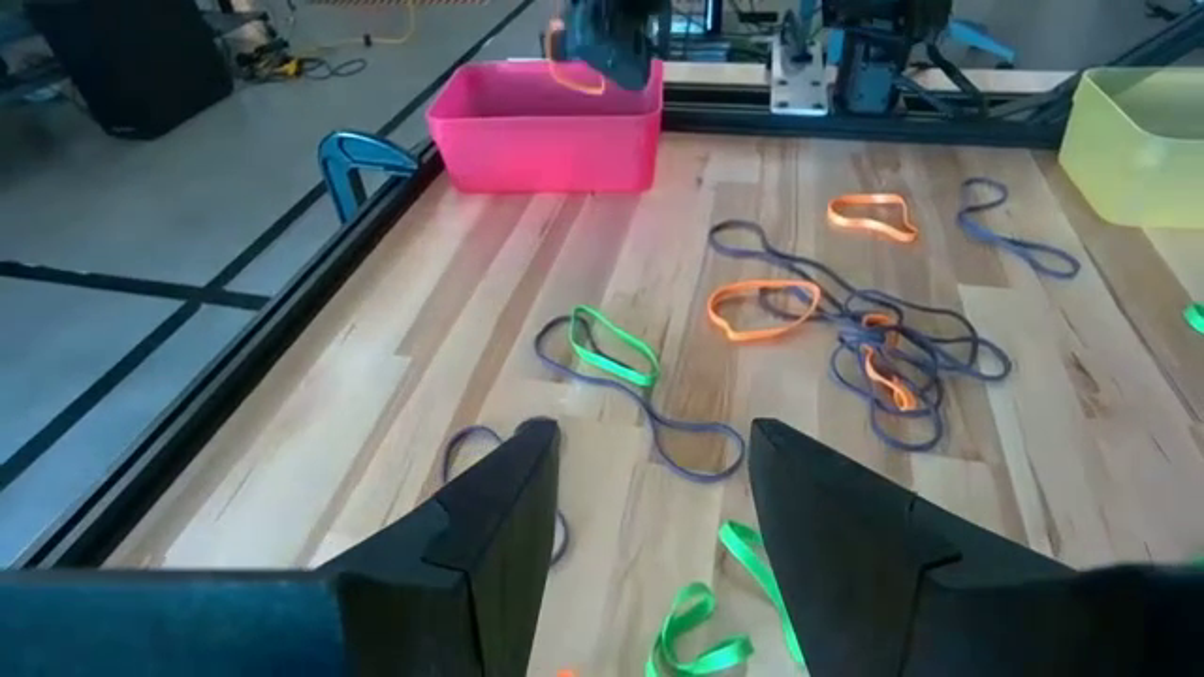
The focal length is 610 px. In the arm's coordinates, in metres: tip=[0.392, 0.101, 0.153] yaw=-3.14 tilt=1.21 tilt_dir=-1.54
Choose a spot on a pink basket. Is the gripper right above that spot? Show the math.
Pink basket: pixel (533, 138)
Spot straight below the gripper: below the picture
Offset right in the picture ≈ -0.073 m
Offset up in the picture ≈ 0.384 m
Picture right, in the arm's axes = (cos(yaw), sin(yaw)) = (cos(-3.14), sin(-3.14)) = (-1.000, -0.002)
Picture up, in the arm's axes = (-sin(yaw), cos(yaw)) = (0.002, -1.000)
Move = offset right × picture right + offset up × picture up = -0.073 × (-1.000, -0.002) + 0.384 × (0.002, -1.000) = (0.074, -0.384) m
Target = tip + move = (0.392, 0.101) + (0.074, -0.384) = (0.466, -0.283) m
Distance to move = √(0.074² + (-0.384)²) = 0.391 m
Lined up (within 0.02 m)? 0.391 ≥ 0.02, so no
